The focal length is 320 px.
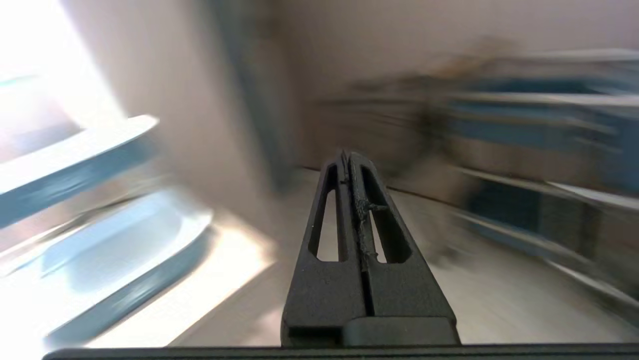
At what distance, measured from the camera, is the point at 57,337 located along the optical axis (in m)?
0.500

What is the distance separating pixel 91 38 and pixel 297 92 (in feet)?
4.601

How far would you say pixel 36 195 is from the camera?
20.72 inches

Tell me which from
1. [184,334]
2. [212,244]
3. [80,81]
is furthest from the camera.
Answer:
[80,81]

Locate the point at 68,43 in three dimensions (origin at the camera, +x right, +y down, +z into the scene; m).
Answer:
(-0.666, -0.364, 0.852)

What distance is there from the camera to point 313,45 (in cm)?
192.4

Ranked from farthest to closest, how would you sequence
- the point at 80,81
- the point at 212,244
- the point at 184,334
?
the point at 80,81, the point at 212,244, the point at 184,334

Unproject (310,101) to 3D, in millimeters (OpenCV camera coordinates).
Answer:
(-68, -528, 2149)

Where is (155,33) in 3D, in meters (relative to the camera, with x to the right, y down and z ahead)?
(-0.529, -0.469, 1.029)

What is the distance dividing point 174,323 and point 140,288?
107 millimetres

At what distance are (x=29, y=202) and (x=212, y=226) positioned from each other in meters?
0.307

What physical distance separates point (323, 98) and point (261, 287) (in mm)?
1645

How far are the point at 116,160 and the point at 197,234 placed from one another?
209 mm

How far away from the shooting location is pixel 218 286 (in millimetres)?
561

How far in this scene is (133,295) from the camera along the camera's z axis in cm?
56.1

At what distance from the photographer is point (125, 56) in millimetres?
969

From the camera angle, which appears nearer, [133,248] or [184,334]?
[184,334]

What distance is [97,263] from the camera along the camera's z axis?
0.710 m

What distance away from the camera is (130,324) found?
20.98 inches

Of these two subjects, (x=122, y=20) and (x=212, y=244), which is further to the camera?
(x=122, y=20)

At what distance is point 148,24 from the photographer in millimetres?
1006

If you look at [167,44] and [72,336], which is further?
[167,44]
